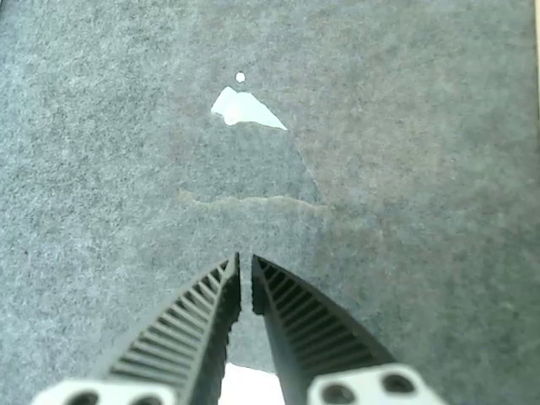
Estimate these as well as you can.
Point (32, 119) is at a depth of 23.2 cm.
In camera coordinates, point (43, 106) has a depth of 23.2 cm.
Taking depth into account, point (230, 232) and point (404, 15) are 13.1 cm apart.
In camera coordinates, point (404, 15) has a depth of 18.0 cm.
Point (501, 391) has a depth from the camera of 13.6 cm.
